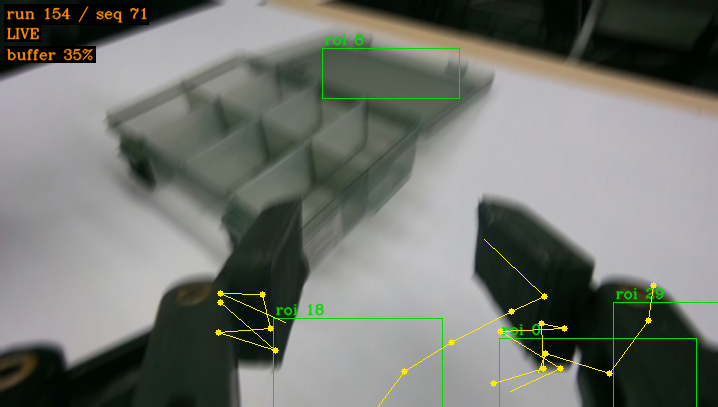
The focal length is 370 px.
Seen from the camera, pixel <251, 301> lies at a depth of 7 centimeters.
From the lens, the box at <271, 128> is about 26 centimeters away.
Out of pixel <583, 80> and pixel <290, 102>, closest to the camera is pixel <290, 102>.
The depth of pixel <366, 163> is 28 centimeters.
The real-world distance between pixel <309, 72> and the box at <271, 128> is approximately 16 centimeters.
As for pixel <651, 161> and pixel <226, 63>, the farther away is pixel <226, 63>.
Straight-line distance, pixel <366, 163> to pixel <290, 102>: 7 centimeters.
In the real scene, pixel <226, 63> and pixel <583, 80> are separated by 38 centimeters, point to point.
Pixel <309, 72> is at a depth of 39 centimeters.
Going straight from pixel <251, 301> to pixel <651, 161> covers 32 centimeters.
